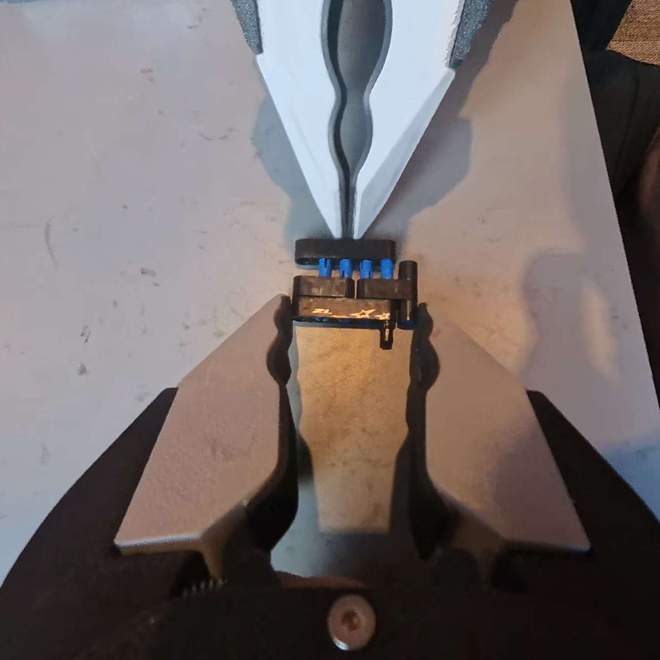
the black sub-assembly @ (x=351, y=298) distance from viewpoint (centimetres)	14.9
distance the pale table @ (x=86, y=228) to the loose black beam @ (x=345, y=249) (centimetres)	10.4
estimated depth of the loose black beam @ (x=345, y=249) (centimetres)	15.4
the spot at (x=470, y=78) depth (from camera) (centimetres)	18.2
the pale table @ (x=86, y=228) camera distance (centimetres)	16.7
